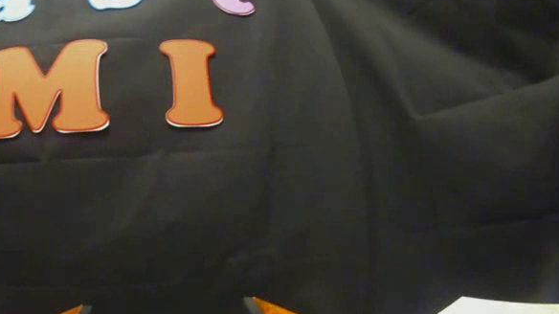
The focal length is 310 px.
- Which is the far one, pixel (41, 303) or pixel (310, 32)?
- Pixel (310, 32)
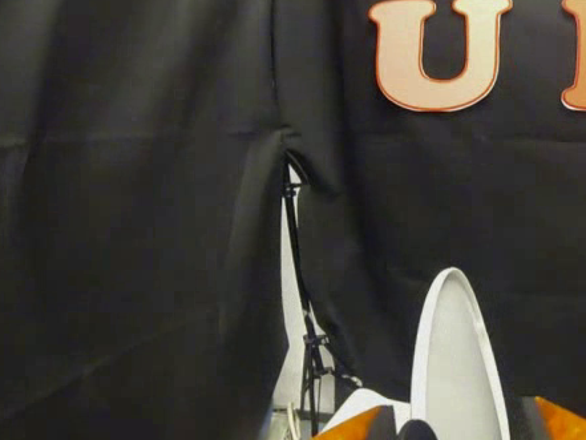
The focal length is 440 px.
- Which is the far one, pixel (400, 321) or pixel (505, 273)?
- Pixel (400, 321)
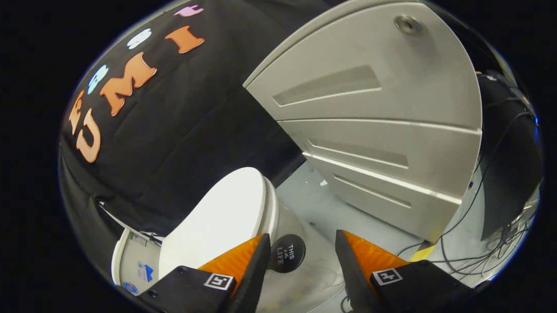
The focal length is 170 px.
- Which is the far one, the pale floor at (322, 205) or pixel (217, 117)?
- Pixel (217, 117)
